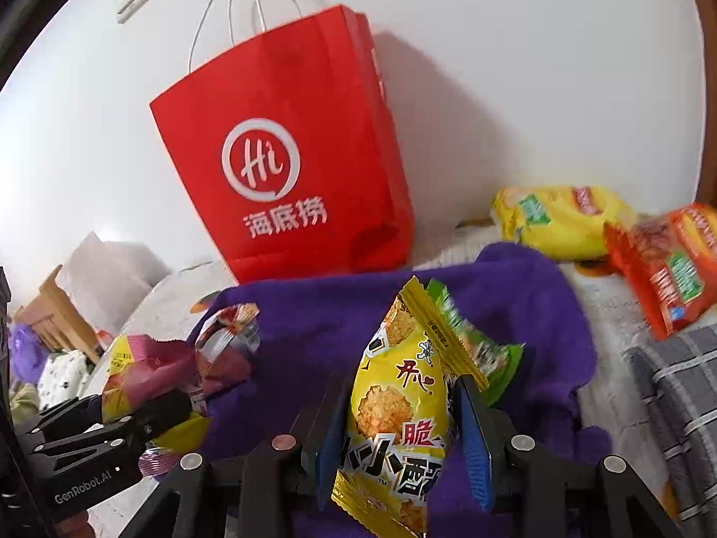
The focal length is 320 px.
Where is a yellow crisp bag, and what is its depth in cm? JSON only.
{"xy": [395, 445], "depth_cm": 8.9}
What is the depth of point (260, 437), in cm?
20.1
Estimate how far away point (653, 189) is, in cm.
33.4
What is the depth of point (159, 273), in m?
0.507
